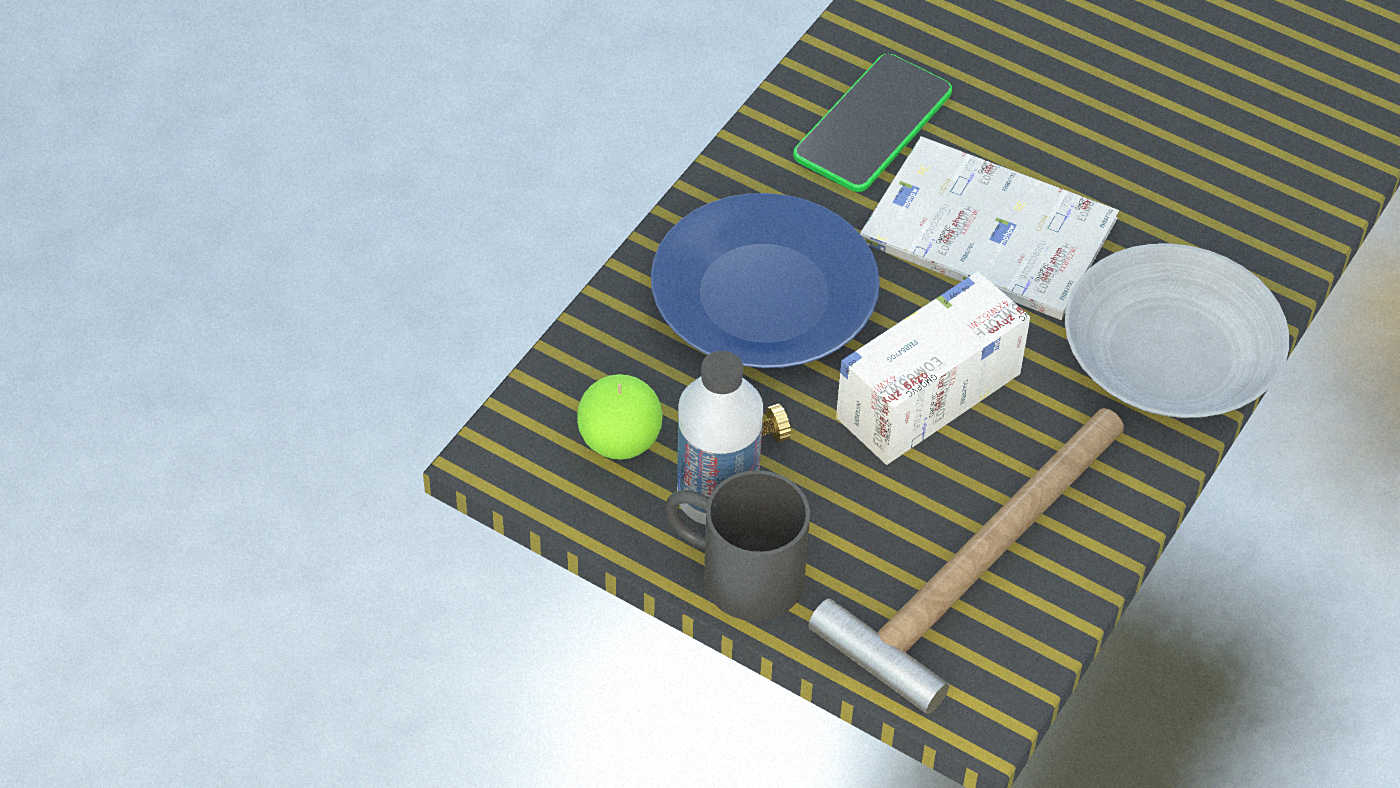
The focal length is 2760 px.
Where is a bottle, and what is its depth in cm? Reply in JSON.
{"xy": [717, 428], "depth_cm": 200.7}
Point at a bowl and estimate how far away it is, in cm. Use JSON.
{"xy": [1177, 330], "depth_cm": 221.7}
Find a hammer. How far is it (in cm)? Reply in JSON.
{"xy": [958, 574], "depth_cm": 204.3}
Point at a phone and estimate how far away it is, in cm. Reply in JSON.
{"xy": [872, 122], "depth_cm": 234.5}
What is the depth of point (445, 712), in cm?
294.5
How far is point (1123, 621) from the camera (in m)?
3.031
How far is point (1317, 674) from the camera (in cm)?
299.4
